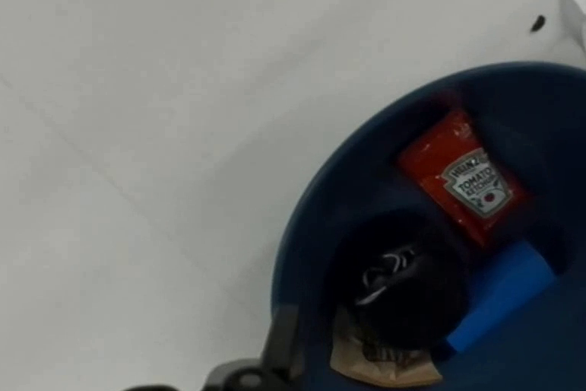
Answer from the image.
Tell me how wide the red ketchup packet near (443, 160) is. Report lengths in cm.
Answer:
3.2 centimetres
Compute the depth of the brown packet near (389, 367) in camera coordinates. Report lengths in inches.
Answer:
10.3 inches
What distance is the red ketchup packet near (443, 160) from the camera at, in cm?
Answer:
24.9 centimetres
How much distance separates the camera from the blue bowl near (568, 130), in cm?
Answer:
23.5 centimetres
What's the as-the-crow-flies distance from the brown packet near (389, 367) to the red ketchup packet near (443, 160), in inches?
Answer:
3.9 inches
